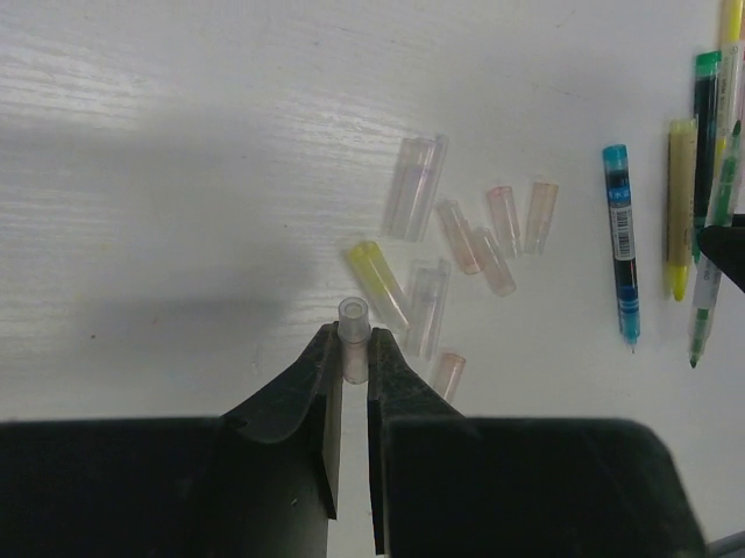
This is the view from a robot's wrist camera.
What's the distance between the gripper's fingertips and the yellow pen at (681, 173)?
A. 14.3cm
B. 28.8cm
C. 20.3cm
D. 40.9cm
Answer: C
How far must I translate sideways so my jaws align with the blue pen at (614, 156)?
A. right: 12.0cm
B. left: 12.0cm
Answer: A
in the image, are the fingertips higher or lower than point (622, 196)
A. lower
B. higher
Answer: A
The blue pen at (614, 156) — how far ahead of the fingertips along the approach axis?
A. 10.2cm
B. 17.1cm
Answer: A
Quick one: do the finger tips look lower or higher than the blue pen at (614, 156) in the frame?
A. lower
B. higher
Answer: A
